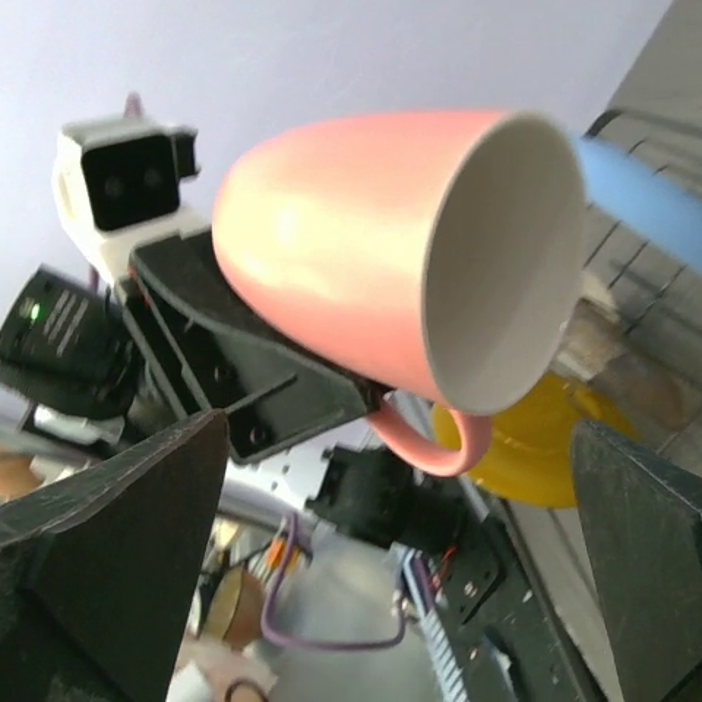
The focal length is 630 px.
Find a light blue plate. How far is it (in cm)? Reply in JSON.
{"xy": [669, 215], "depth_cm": 31.9}
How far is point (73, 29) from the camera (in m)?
0.660
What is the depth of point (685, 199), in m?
0.331
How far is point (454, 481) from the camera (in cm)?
66.2
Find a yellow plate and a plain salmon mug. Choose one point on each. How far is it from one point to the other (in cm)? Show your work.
Yellow plate: pixel (521, 471), depth ≈ 40.8 cm
Plain salmon mug: pixel (401, 215), depth ≈ 14.5 cm
Difference in the image plane ≈ 13.1 cm
Depth difference = 40.8 - 14.5 = 26.3 cm
Straight-line distance = sqrt(difference in the image plane^2 + depth difference^2) = sqrt(13.1^2 + 26.3^2) = 29.4 cm
